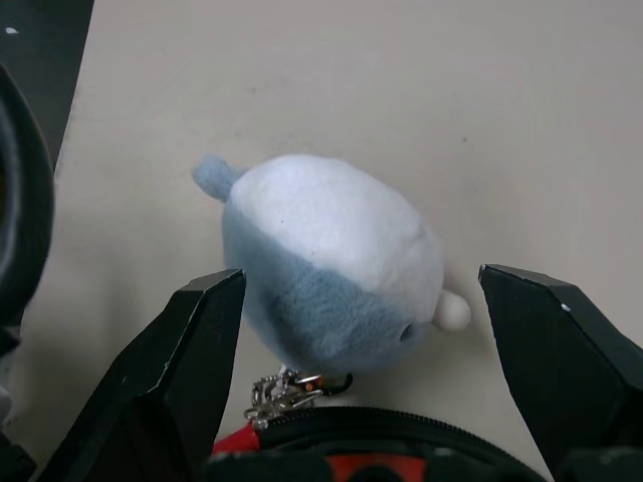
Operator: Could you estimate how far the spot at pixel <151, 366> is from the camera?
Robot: 6.2 cm
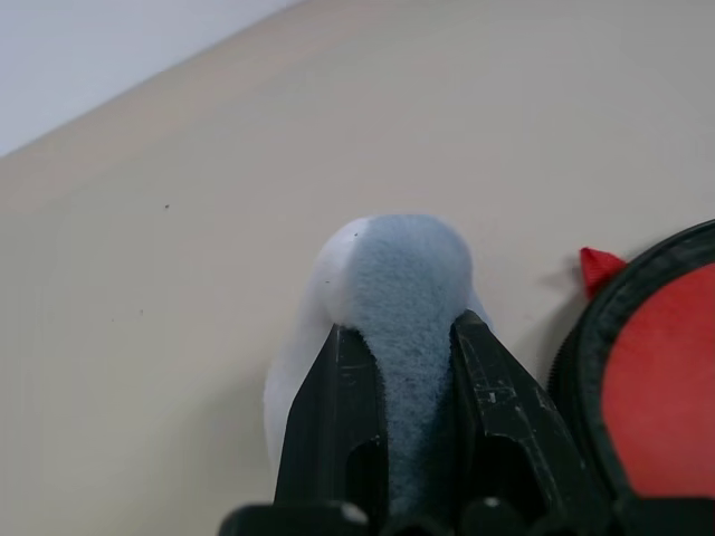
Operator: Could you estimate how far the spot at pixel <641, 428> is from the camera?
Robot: 13.6 cm
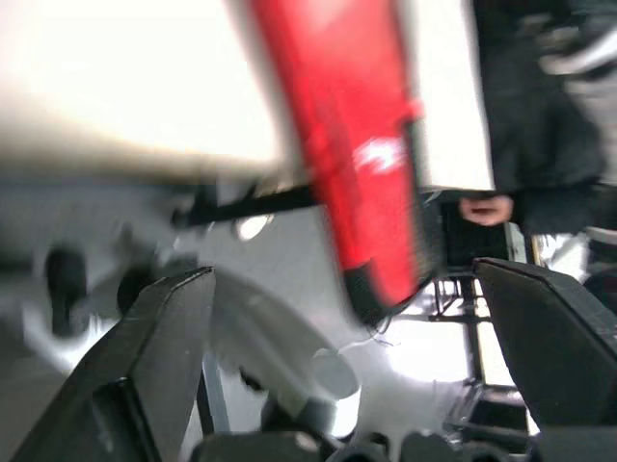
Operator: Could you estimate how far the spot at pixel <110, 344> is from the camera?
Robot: 6.6 cm
